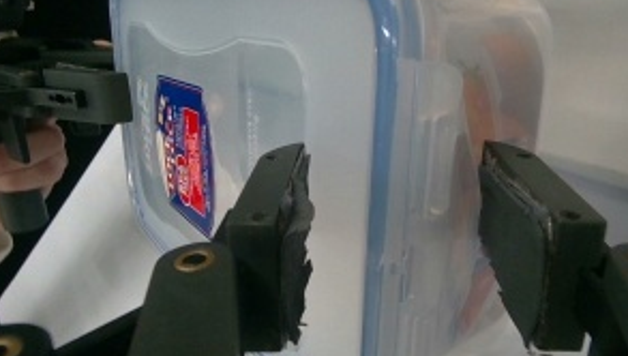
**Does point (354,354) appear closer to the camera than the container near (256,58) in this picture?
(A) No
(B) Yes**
B

